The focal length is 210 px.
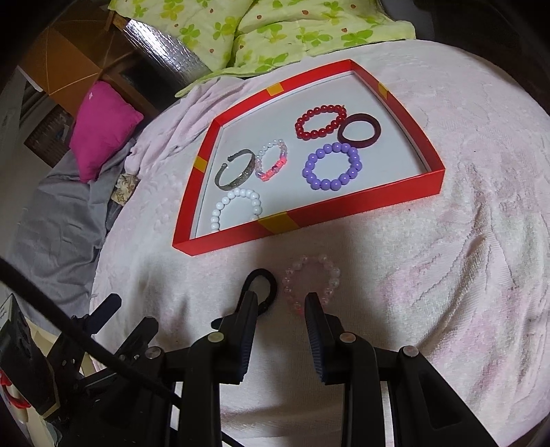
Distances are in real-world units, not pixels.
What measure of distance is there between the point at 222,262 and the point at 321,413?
0.167 meters

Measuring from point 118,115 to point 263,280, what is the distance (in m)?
0.846

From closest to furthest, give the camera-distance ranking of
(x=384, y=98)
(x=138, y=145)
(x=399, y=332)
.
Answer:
1. (x=399, y=332)
2. (x=384, y=98)
3. (x=138, y=145)

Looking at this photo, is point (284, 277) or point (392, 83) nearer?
point (284, 277)

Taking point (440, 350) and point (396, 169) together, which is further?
point (396, 169)

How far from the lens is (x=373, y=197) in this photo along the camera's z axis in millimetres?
139

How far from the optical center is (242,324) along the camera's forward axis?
90 millimetres

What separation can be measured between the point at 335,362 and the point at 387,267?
0.292ft

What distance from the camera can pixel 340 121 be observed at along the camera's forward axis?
202mm

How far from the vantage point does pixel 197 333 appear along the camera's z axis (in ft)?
0.625

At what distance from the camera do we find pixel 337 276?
0.149 m

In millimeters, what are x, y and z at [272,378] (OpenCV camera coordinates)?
(-5, 105, 139)

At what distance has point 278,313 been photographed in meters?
0.159

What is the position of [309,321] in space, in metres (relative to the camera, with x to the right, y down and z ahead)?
(0.015, 0.039, 0.099)

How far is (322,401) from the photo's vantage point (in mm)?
115

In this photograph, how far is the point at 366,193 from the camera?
13.5cm

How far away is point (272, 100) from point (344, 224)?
0.891ft
